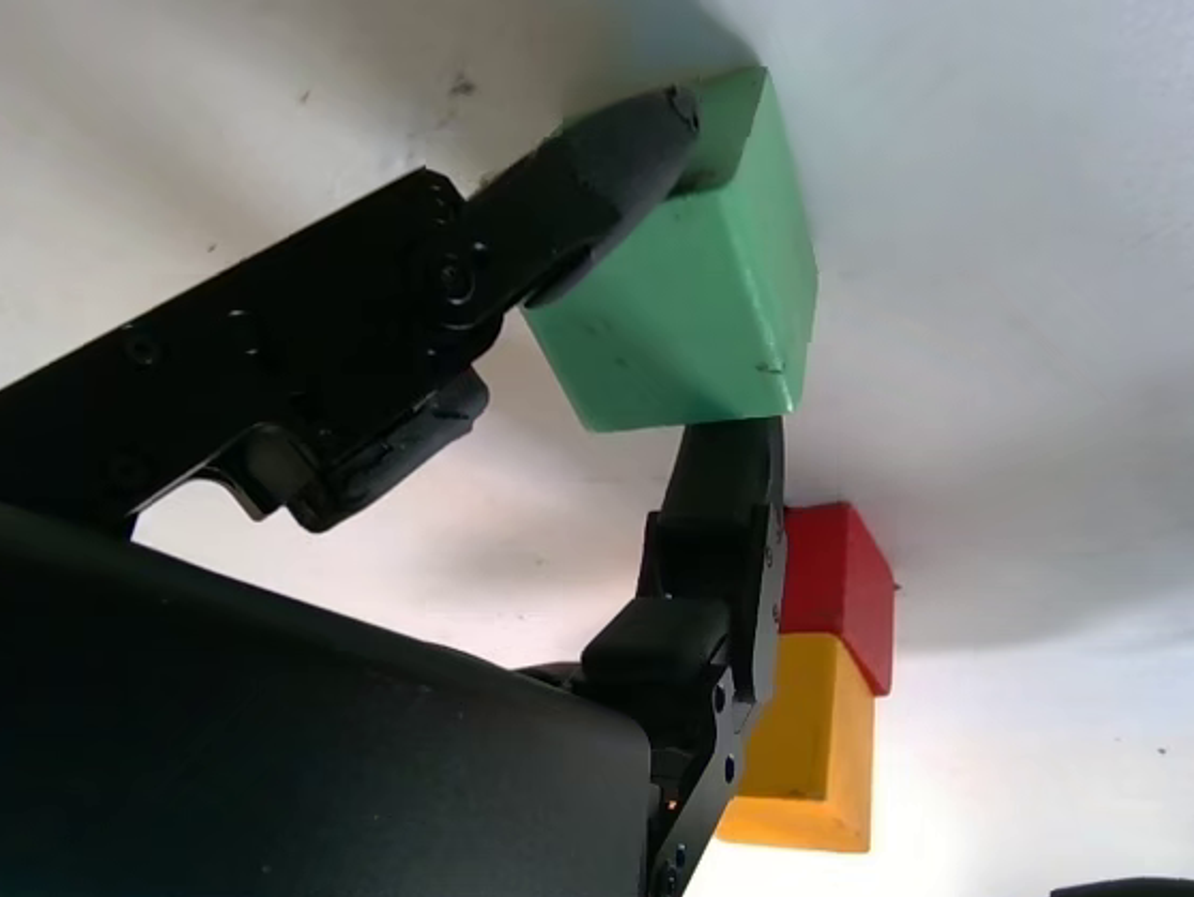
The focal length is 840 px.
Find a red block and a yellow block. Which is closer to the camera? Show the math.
Red block: pixel (842, 587), depth ≈ 23.7 cm
Yellow block: pixel (803, 797), depth ≈ 20.8 cm
Depths: 20.8 < 23.7
Closer to the camera: yellow block
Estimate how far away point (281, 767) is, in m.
0.060
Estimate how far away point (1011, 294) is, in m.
0.184
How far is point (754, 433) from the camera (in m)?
0.152
